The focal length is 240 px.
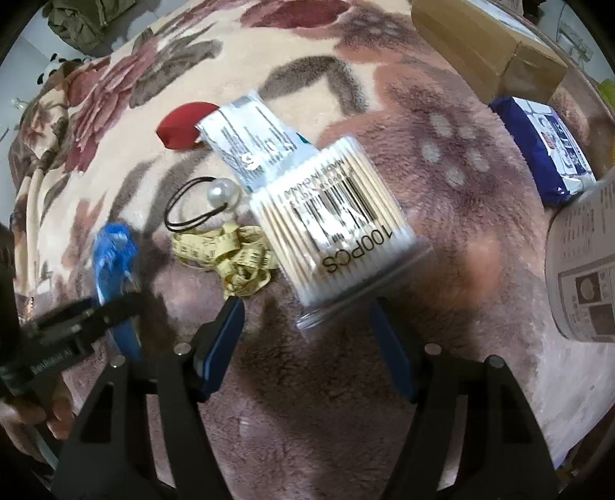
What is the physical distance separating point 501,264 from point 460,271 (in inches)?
1.13

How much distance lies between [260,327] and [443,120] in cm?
18.3

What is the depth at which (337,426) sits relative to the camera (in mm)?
102

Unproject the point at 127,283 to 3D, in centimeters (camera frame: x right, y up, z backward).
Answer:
(-13.3, -2.9, -14.0)

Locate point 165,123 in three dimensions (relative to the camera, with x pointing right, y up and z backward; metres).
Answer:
(-0.113, 0.099, -0.149)

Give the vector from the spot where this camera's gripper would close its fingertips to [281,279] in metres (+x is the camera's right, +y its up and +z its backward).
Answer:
(-0.015, 0.016, -0.013)

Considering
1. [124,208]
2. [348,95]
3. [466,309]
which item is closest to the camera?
[466,309]

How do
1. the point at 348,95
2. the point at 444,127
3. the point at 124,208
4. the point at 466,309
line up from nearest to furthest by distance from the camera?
the point at 466,309
the point at 444,127
the point at 348,95
the point at 124,208

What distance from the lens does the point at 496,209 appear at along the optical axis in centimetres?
10.6

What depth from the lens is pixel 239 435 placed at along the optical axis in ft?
0.372

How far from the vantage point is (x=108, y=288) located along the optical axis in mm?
126

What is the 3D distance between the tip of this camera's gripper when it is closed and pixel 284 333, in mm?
20

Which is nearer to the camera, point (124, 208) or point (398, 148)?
point (398, 148)

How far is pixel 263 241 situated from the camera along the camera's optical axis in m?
0.136

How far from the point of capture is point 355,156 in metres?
0.116

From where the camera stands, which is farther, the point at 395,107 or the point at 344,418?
the point at 395,107

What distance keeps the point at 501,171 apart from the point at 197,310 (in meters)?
0.234

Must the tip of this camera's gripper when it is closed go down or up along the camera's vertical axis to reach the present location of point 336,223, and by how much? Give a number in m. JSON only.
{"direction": "up", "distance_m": 0.047}

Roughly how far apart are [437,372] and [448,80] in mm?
210

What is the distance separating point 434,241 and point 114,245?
211 millimetres

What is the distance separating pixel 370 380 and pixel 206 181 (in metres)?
0.179

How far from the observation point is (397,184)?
0.418 feet

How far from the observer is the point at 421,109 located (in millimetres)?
129

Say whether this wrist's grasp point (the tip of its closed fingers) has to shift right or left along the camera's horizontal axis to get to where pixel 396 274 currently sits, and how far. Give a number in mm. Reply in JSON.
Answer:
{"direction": "right", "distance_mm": 47}

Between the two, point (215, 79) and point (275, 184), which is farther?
point (215, 79)

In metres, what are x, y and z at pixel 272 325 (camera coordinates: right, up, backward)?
(-0.019, -0.049, -0.136)

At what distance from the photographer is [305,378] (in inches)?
4.66
